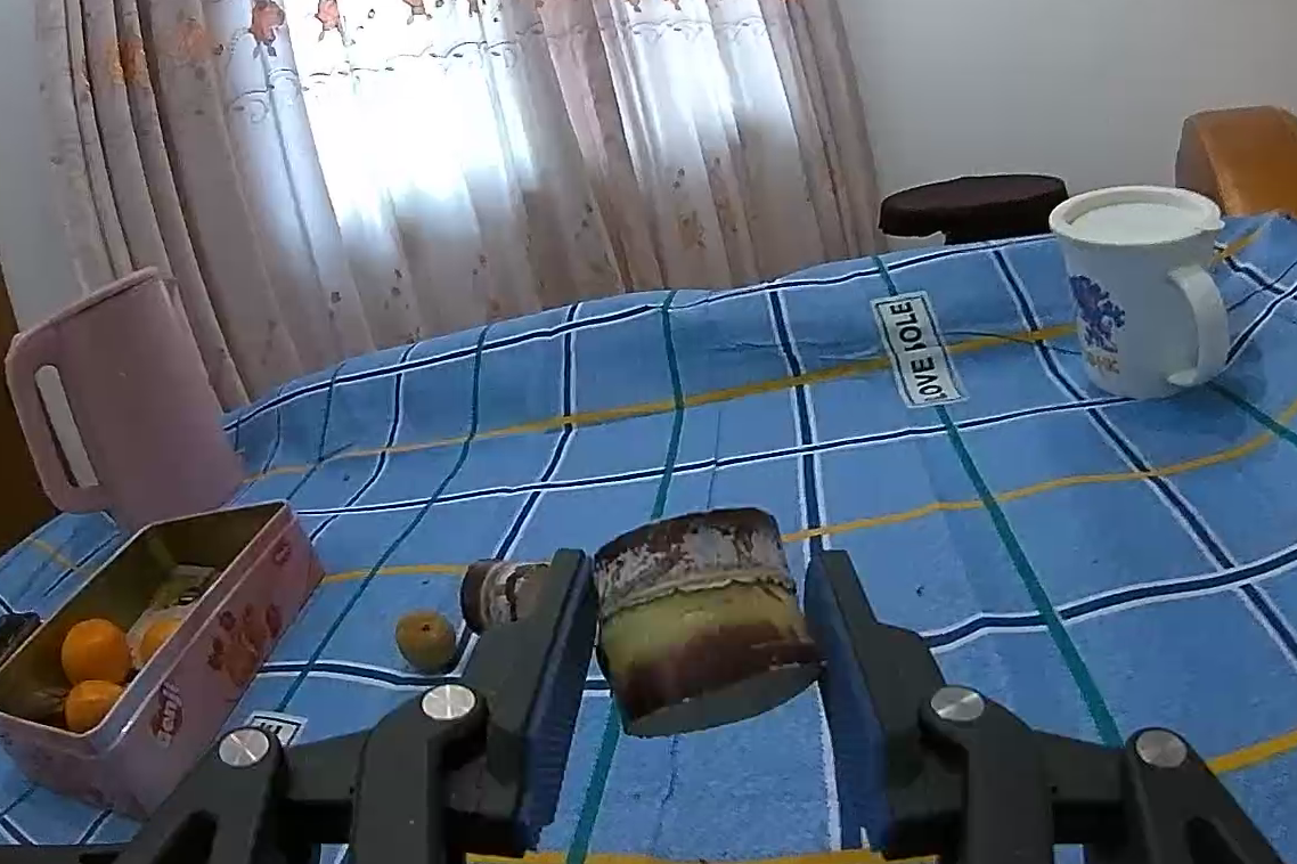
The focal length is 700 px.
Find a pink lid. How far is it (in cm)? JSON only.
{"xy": [119, 391], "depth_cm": 42.9}
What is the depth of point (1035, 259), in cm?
42.0
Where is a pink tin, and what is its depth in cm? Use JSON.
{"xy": [233, 630], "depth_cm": 26.5}
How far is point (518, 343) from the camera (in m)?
0.512
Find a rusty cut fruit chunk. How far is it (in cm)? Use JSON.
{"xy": [706, 630], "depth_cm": 9.4}
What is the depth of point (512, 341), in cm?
51.7
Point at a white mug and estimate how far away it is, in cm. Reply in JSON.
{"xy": [1139, 306], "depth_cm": 29.8}
